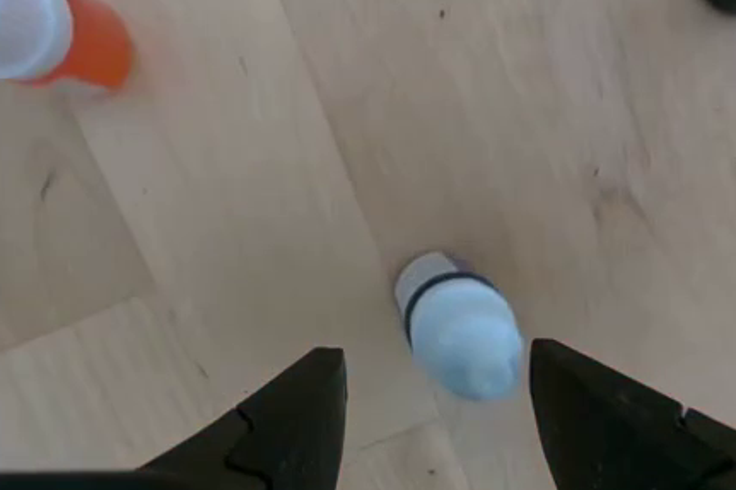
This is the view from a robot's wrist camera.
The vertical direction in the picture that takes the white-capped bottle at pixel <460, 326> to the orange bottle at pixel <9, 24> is up.
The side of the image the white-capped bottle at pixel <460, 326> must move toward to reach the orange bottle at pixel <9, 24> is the left.
